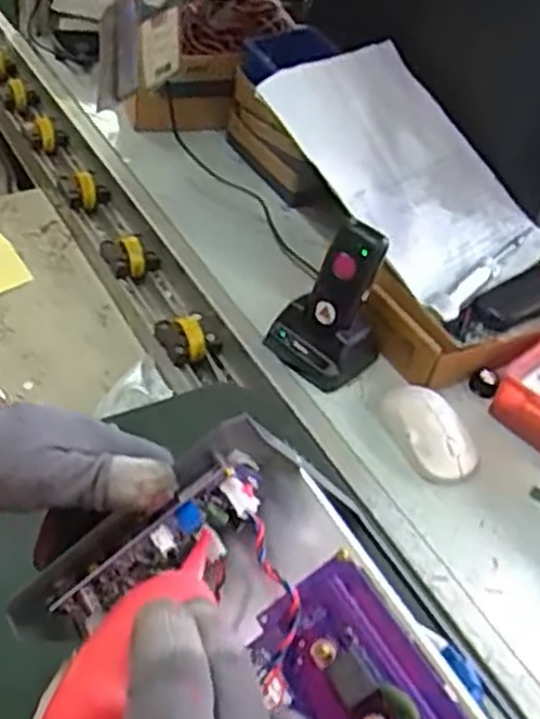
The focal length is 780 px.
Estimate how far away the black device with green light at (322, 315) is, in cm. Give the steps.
Edges: (388, 240), (295, 372)
True span ≈ 14.6 cm
Span in pixels = √((388 − 295)² + (372 − 240)²) = 161 px
Depth = focal length × true span / span in pixels = 780 × 14.6 / 161 = 70.7 cm
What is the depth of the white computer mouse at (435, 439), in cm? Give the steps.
Edges: (397, 387), (463, 479)
True span ≈ 9.7 cm
Span in pixels = √((463 − 397)² + (479 − 387)²) = 113 px
Depth = focal length × true span / span in pixels = 780 × 9.7 / 113 = 67.0 cm
